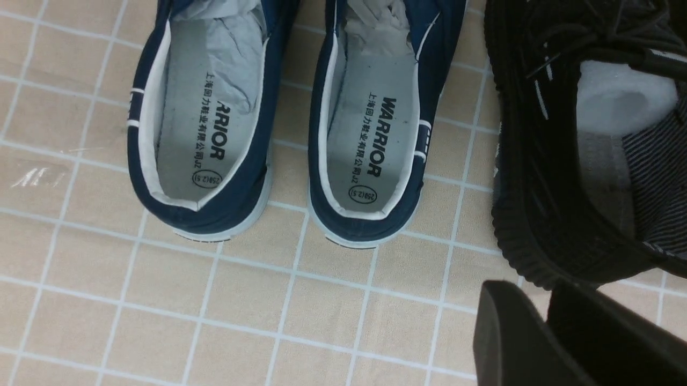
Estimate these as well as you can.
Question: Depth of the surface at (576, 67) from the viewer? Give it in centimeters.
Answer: 24.4 cm

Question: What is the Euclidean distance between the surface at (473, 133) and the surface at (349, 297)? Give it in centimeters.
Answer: 14.1 cm

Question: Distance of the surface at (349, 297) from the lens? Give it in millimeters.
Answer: 316 mm

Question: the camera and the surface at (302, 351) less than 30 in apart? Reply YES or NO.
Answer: YES

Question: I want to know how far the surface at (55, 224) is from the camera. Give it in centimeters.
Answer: 30.7 cm

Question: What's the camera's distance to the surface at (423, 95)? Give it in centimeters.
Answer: 26.4 cm

